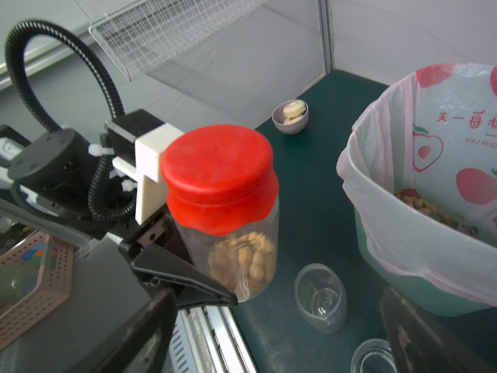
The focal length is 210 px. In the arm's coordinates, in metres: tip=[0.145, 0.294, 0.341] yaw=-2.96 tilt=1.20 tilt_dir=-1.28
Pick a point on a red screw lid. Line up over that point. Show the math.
Red screw lid: at (218, 172)
Where the gripper would land: (331, 358)
Offset right in the image ≈ -0.023 m
Offset up in the image ≈ 0.048 m
Image right, in the arm's axes = (cos(yaw), sin(yaw)) = (cos(-2.96), sin(-2.96)) = (-0.984, -0.181)
Image up, in the arm's axes = (-sin(yaw), cos(yaw)) = (0.181, -0.984)
Move = offset right × image right + offset up × image up = -0.023 × (-0.984, -0.181) + 0.048 × (0.181, -0.984) = (0.031, -0.043) m
New position = tip + move = (0.145, 0.294) + (0.031, -0.043) = (0.176, 0.251) m
Distance to move = √(0.031² + (-0.043)²) = 0.053 m
Already lined up (within 0.02 m)? 0.053 ≥ 0.02, so no
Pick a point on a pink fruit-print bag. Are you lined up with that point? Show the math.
Pink fruit-print bag: at (460, 135)
Where the gripper would land: (331, 358)
Offset right in the image ≈ 0.223 m
Offset up in the image ≈ 0.211 m
Image right, in the arm's axes = (cos(yaw), sin(yaw)) = (cos(-2.96), sin(-2.96)) = (-0.984, -0.181)
Image up, in the arm's axes = (-sin(yaw), cos(yaw)) = (0.181, -0.984)
Move = offset right × image right + offset up × image up = 0.223 × (-0.984, -0.181) + 0.211 × (0.181, -0.984) = (-0.181, -0.248) m
New position = tip + move = (0.145, 0.294) + (-0.181, -0.248) = (-0.036, 0.046) m
Distance to move = √((-0.181)² + (-0.248)²) = 0.307 m
Lined up (within 0.02 m)? 0.307 ≥ 0.02, so no
